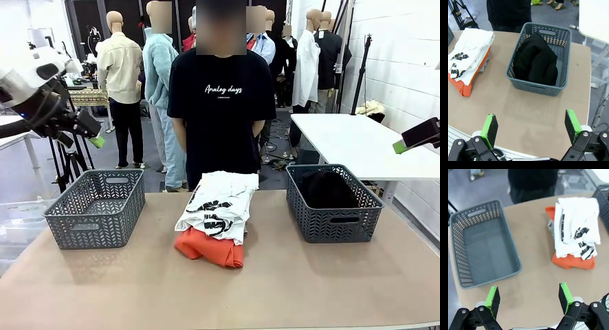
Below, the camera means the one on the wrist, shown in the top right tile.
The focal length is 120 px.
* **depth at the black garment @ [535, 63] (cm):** 41.8
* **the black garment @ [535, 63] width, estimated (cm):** 16.4
